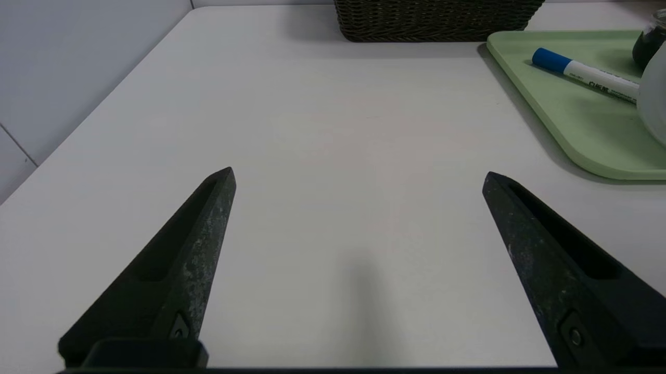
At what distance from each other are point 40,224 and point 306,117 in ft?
0.702

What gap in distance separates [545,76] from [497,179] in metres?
0.315

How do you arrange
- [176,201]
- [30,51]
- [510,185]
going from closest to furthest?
[510,185] < [176,201] < [30,51]

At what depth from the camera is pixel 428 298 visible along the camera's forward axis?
182mm

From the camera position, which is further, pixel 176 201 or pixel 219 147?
pixel 219 147

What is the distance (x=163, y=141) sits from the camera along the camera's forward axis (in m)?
0.290

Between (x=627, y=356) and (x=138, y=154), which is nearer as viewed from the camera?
(x=627, y=356)

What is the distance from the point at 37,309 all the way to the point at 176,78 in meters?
0.272

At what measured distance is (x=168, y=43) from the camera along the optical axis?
0.447 meters

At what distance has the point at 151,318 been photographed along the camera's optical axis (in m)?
0.065

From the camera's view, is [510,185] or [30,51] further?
[30,51]

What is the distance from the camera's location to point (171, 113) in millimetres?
321

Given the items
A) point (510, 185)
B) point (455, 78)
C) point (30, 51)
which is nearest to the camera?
point (510, 185)

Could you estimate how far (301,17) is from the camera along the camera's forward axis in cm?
50.3

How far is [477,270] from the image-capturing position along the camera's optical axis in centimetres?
19.4

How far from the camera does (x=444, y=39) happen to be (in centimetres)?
42.8

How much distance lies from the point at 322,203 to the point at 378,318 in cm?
8.7

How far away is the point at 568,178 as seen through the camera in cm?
24.6

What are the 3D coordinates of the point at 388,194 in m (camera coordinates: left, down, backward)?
(-0.040, 0.003, -0.238)

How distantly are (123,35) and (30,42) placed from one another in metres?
0.133

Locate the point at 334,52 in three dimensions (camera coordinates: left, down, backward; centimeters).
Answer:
(-0.3, -16.9, -41.2)

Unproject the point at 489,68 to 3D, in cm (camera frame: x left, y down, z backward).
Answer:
(-17.7, -13.5, -37.4)

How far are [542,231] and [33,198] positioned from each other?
12.38 inches
